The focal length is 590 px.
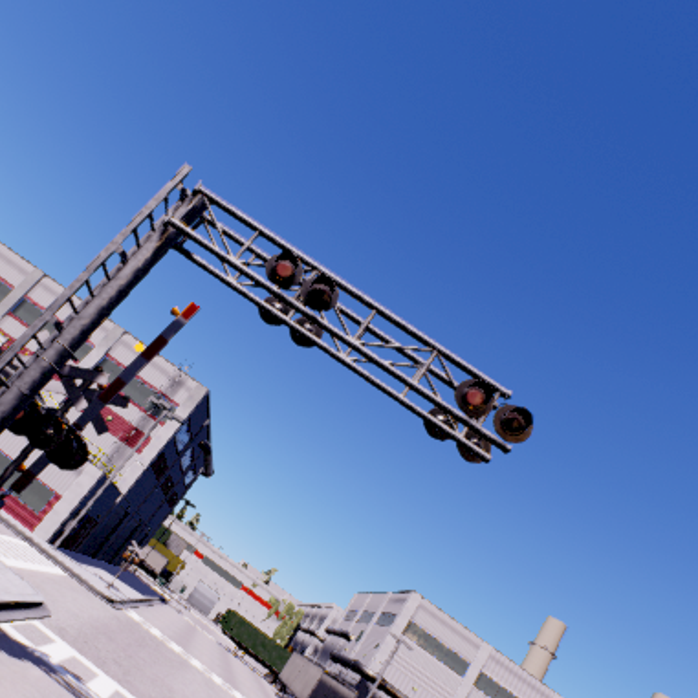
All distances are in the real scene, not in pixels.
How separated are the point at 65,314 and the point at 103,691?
36.7 metres

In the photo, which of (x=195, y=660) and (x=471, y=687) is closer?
(x=195, y=660)

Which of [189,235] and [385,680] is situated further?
[385,680]

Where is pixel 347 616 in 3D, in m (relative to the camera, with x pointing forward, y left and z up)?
(74.90, 0.43, -35.76)

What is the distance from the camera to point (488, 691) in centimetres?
5439

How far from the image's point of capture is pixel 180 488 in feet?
194

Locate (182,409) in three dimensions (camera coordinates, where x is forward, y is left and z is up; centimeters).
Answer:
(4218, 1257, -462)

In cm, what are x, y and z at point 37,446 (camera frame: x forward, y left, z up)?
(1004, 580, -180)

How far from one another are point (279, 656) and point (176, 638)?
25.6 metres

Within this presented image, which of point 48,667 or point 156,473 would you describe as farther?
point 156,473

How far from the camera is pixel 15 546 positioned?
22599mm

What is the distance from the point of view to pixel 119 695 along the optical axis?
1296 centimetres

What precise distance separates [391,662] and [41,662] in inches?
1938

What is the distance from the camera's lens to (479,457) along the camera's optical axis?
38.2ft

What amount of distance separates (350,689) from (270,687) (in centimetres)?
1489

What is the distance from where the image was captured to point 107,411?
1615 inches

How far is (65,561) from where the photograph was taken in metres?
27.4

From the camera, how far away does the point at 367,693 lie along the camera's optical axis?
169ft

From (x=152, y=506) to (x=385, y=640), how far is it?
25475 millimetres

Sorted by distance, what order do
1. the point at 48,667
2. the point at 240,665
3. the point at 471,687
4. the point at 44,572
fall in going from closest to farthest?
the point at 48,667 → the point at 44,572 → the point at 240,665 → the point at 471,687

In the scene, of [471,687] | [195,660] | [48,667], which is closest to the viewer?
[48,667]

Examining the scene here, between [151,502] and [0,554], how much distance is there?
32.2 m

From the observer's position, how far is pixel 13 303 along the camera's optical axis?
42.5 meters
